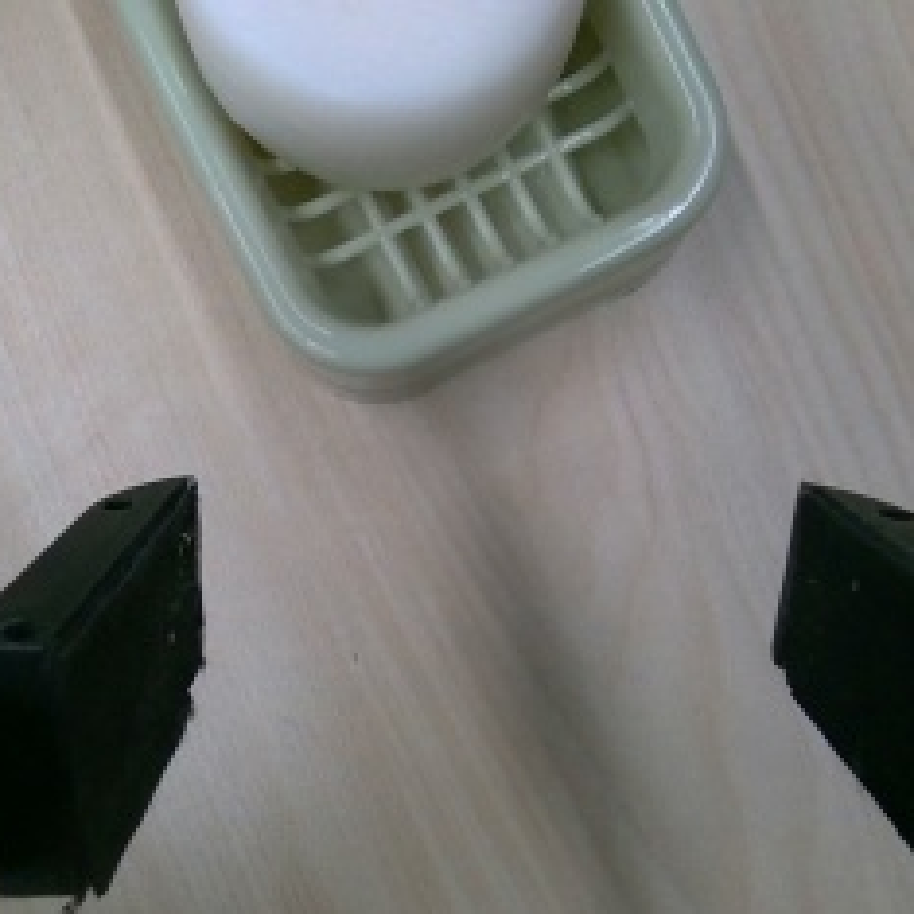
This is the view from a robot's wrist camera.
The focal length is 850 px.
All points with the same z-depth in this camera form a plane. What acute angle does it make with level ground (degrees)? approx. 2 degrees
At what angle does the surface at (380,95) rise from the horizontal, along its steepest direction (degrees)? approx. 30 degrees
